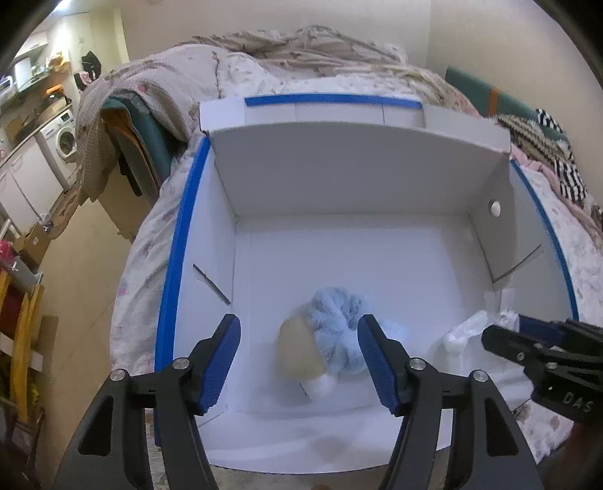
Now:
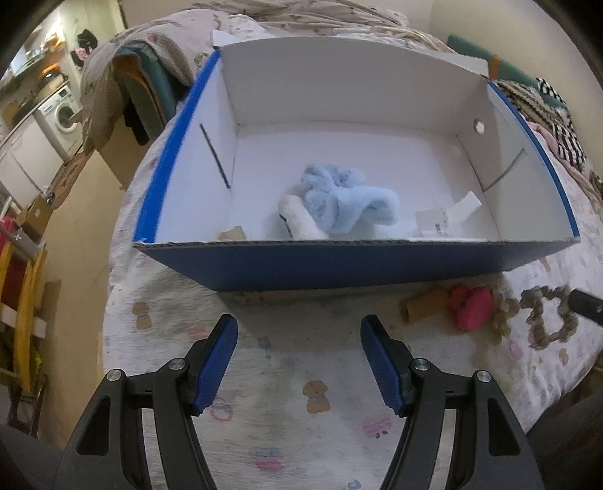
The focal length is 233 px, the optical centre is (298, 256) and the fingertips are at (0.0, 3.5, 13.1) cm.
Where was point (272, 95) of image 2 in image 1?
[273, 187]
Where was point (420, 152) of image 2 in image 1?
[431, 246]
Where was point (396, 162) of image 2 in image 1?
[406, 264]
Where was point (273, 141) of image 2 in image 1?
[274, 240]
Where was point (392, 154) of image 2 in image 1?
[402, 253]
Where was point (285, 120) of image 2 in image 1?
[287, 211]
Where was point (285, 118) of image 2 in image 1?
[288, 209]
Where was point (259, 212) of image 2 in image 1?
[263, 334]
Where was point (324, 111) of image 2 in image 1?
[331, 201]
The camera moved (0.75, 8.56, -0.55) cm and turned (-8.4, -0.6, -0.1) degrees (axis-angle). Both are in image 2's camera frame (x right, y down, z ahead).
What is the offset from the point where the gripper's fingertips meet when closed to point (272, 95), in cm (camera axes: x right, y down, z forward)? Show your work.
Match in image 1: (273, 187)
Lens distortion: too large to triangulate
Depth by eye ~ 22.1 cm
Right of the camera ~ -3.1 cm
Down from the camera ~ -18.7 cm
Offset = (right, down, depth) - fingertips = (-3.1, -18.7, 22.1) - (0.0, 3.5, 13.1) = (-3.1, -22.2, 9.0) cm
Between the fingers? no
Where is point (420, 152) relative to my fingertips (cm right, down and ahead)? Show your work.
Match in image 1: (431, 246)
Lens distortion: too large to triangulate
Depth by eye ~ 24.5 cm
Right of the camera ~ 15.4 cm
Down from the camera ~ -13.2 cm
Offset = (right, down, depth) - fingertips = (15.4, -13.2, 24.5) - (0.0, 3.5, 13.1) = (15.4, -16.7, 11.4) cm
Between the fingers? no
